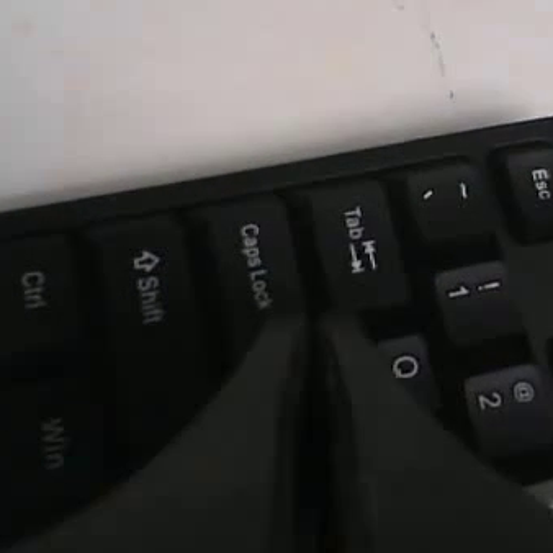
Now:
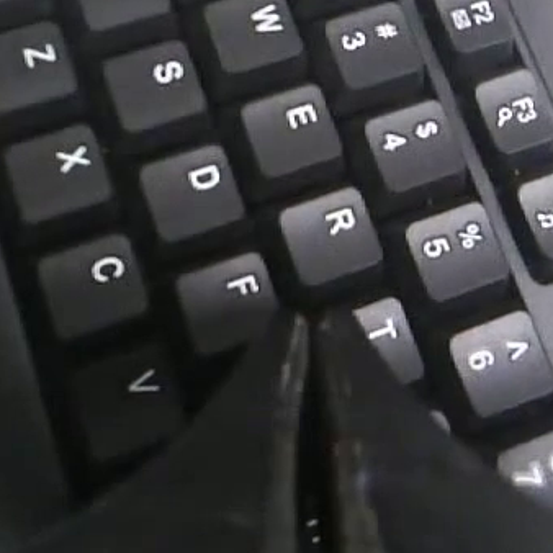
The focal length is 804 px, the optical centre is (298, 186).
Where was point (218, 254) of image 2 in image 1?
out of view
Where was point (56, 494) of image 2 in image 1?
out of view
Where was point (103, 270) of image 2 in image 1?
out of view
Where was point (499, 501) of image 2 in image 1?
on the gripper
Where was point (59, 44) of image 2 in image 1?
hidden
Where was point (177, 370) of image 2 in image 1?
out of view
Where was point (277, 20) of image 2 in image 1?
hidden
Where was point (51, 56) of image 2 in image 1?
hidden
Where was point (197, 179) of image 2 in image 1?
out of view
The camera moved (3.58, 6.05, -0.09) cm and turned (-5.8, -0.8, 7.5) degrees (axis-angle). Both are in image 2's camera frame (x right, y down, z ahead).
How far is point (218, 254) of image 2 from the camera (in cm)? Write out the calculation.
In image 1: out of view, so can't triangulate
Depth by eye ~ 13.1 cm
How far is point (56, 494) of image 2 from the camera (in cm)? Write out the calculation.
In image 1: out of view, so can't triangulate
Depth by eye ~ 12.0 cm
